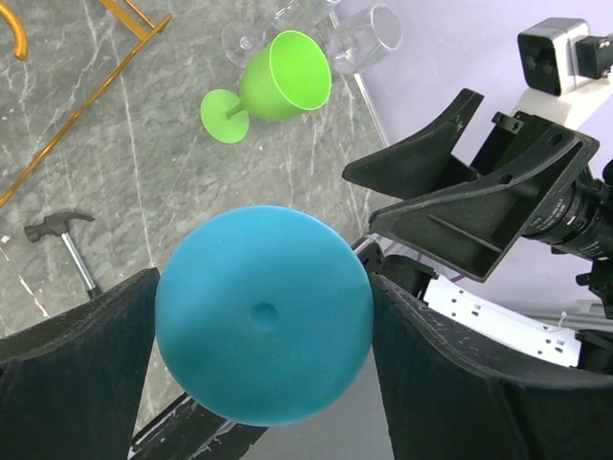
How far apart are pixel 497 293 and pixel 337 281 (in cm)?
80.6

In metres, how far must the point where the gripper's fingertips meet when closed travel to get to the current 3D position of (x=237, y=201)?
0.426

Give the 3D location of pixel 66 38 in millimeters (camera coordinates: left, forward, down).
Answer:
(265, 438, -211)

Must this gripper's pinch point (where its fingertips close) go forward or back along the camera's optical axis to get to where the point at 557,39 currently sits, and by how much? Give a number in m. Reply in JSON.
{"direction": "forward", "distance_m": 0.113}

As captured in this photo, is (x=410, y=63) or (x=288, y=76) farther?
(x=410, y=63)

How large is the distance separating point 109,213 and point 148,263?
73 millimetres

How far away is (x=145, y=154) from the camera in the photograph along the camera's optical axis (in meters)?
0.486

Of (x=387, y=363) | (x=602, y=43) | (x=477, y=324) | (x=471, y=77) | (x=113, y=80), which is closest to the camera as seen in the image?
(x=387, y=363)

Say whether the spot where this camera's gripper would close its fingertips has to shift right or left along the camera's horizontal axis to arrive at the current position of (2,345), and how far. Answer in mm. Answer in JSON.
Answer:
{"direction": "left", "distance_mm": 46}

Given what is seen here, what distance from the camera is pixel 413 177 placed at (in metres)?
0.345

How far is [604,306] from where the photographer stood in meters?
0.341

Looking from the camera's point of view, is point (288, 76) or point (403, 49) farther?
point (403, 49)

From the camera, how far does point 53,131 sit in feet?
1.387

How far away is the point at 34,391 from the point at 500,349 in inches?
3.49

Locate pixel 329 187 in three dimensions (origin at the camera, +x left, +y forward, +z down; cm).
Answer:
(-3.7, 67.8, -6.9)

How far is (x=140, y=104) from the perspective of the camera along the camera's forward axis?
19.12 inches

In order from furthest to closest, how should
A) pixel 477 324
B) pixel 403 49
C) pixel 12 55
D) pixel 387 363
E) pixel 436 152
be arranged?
pixel 403 49, pixel 477 324, pixel 12 55, pixel 436 152, pixel 387 363

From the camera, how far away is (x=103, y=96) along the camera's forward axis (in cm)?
46.0

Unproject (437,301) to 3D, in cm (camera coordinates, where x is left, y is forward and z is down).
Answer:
(-17.0, 54.8, 9.3)

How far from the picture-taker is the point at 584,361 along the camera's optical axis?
0.511 meters

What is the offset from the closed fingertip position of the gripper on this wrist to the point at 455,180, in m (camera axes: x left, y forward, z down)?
(-0.132, 0.186, -0.057)

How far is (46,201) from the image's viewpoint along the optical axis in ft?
1.361

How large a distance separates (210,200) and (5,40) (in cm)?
27.4

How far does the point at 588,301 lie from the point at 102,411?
2.714ft

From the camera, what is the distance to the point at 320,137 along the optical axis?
2.203 ft

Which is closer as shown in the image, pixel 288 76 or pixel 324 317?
pixel 324 317

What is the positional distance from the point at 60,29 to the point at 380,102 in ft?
1.785
